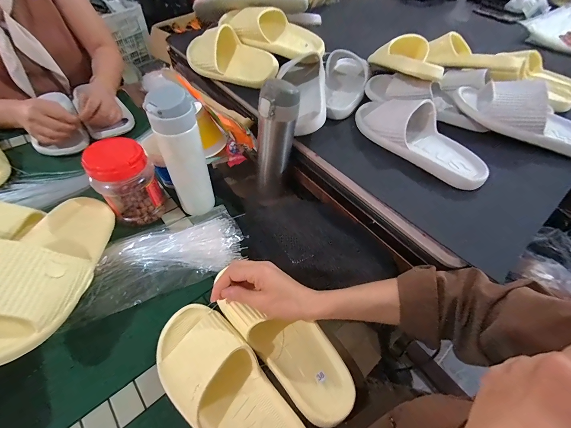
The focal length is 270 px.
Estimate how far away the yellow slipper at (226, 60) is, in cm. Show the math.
Edges: (194, 38), (263, 84)
Real size across the line of sight ≈ 19.8 cm
Size in pixels = √((263 - 194)² + (84 - 38)²) = 83 px
Depth = focal length · real size / size in pixels = 270 · 19.8 / 83 = 64.4 cm
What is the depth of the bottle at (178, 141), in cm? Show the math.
Edges: (160, 85), (209, 212)
Real size across the line of sight ≈ 21.7 cm
Size in pixels = √((209 - 160)² + (212 - 85)²) = 136 px
Depth = focal length · real size / size in pixels = 270 · 21.7 / 136 = 43.1 cm
